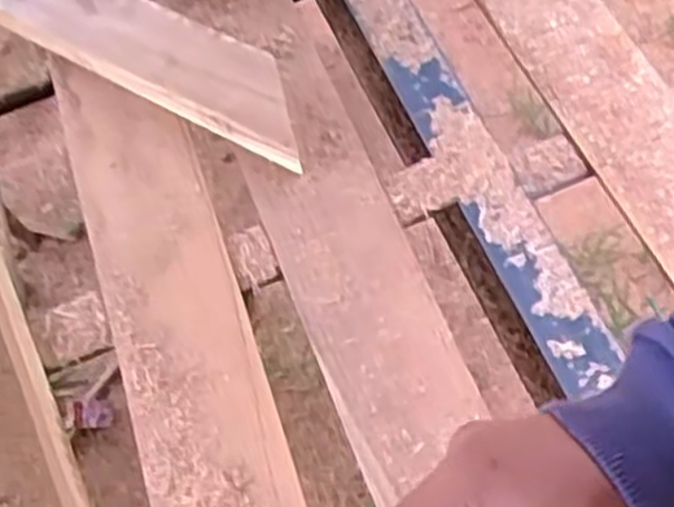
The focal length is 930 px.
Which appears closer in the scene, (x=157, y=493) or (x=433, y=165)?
(x=157, y=493)

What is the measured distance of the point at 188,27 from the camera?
141.6 cm

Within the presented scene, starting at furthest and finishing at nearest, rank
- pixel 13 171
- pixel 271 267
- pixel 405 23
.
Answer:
1. pixel 13 171
2. pixel 405 23
3. pixel 271 267

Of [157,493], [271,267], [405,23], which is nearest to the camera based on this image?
[157,493]

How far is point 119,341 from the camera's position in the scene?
4.106 ft

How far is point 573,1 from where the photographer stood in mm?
1581

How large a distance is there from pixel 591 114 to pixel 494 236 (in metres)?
0.33

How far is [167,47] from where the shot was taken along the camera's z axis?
4.525ft

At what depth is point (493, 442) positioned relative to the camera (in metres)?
0.32

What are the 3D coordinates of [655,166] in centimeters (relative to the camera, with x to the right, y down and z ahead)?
(49.4, -13.5, 143.1)

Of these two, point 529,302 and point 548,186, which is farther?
point 548,186

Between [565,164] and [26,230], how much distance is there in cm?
133.4

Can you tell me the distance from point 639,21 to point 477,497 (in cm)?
230.4

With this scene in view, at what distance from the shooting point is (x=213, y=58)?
4.467 ft

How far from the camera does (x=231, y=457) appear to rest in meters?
1.19

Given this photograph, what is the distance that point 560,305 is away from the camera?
49.17 inches

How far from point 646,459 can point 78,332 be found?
1078 mm

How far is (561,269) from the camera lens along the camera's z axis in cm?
125.9

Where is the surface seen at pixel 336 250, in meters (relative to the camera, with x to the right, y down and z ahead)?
(-0.001, -0.003, 1.300)

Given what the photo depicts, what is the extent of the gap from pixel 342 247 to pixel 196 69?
0.34 metres

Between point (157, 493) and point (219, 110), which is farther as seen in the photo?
point (219, 110)

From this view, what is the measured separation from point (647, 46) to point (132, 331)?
162.5cm

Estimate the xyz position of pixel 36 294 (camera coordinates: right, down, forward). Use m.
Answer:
(-0.694, 0.097, 2.179)
